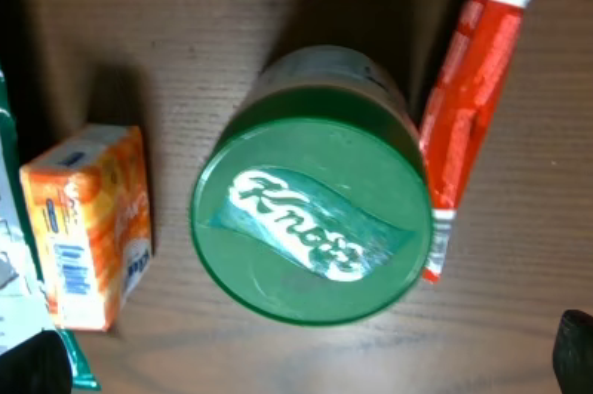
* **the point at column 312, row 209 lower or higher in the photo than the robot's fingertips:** higher
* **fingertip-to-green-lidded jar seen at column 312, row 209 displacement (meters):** 0.00 right, 0.01 up, 0.04 forward
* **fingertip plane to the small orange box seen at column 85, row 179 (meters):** 0.09
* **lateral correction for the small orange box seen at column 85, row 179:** left
